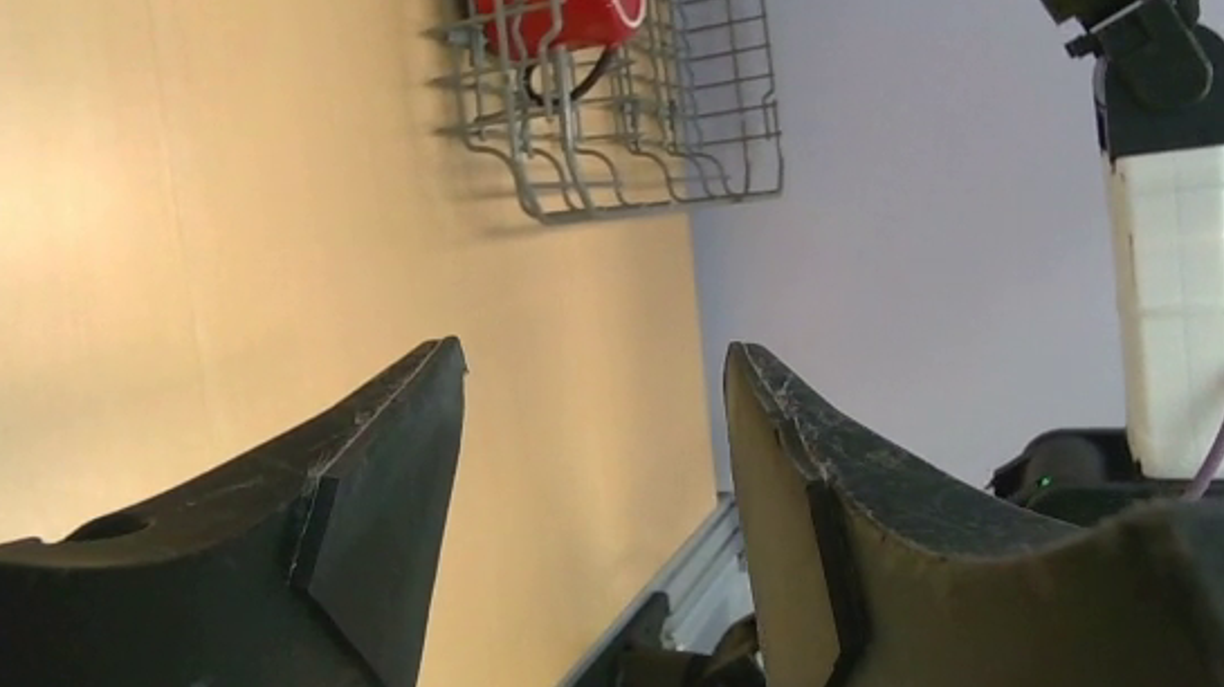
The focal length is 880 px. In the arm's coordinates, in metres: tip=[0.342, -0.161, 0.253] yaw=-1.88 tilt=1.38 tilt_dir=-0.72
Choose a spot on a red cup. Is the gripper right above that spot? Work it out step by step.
Red cup: pixel (600, 10)
Spot straight below the gripper: left of the picture
Gap right in the picture ~ 0.289 m
Gap up in the picture ~ 0.249 m
Picture right, in the arm's axes = (cos(yaw), sin(yaw)) = (cos(-1.88), sin(-1.88)) = (-0.304, -0.953)
Picture up, in the arm's axes = (-sin(yaw), cos(yaw)) = (0.953, -0.304)
Move = gap right * picture right + gap up * picture up = 0.289 * (-0.304, -0.953) + 0.249 * (0.953, -0.304) = (0.149, -0.351) m
Goal = tip + move = (0.342, -0.161) + (0.149, -0.351) = (0.491, -0.512) m
Length of the move = sqrt(0.149**2 + (-0.351)**2) = 0.381 m
Lined up (within 0.02 m)? 0.381 >= 0.02, so no
